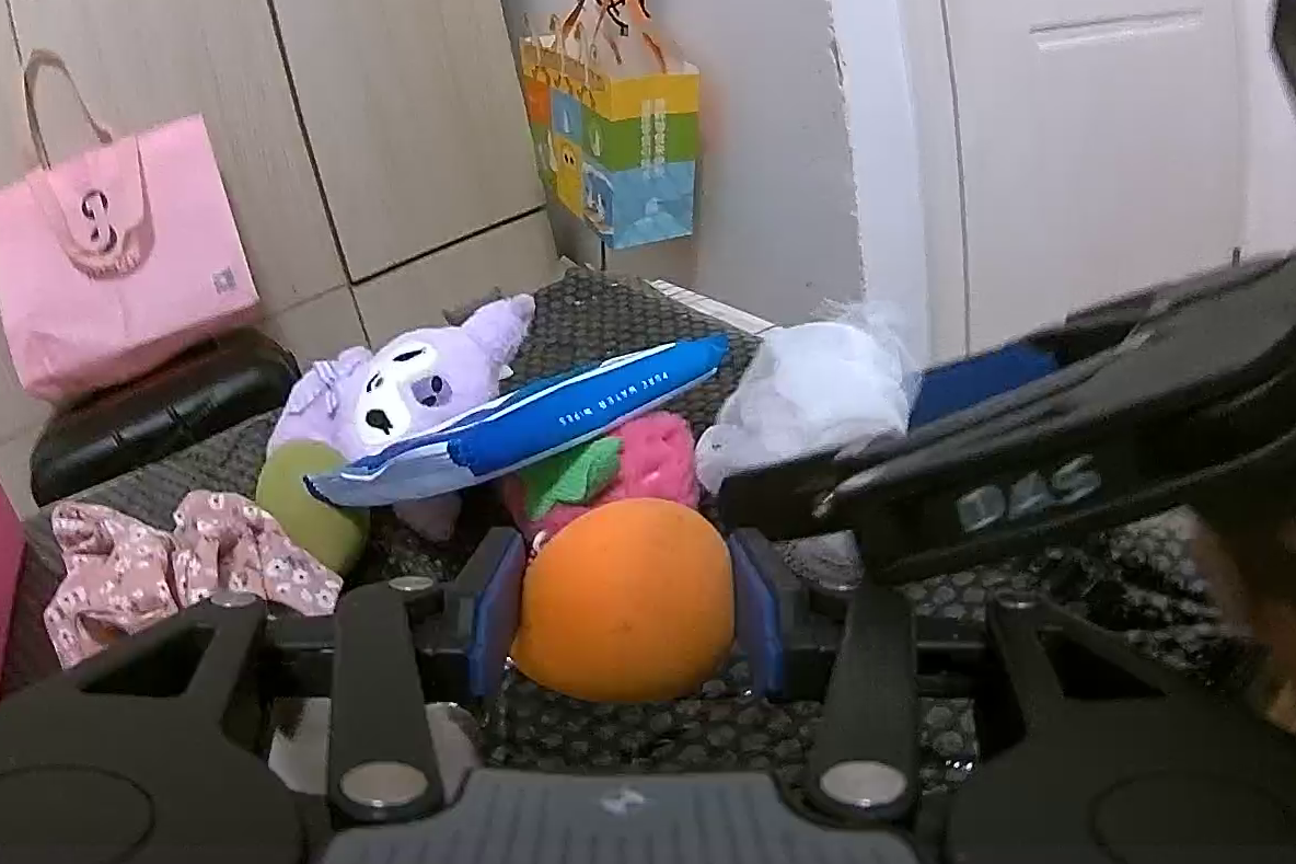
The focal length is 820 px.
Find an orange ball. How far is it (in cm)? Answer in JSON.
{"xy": [628, 597], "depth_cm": 13.1}
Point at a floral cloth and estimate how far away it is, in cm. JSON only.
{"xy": [129, 572], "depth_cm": 18.8}
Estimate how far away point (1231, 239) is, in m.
1.13
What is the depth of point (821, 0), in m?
0.67
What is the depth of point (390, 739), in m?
0.07
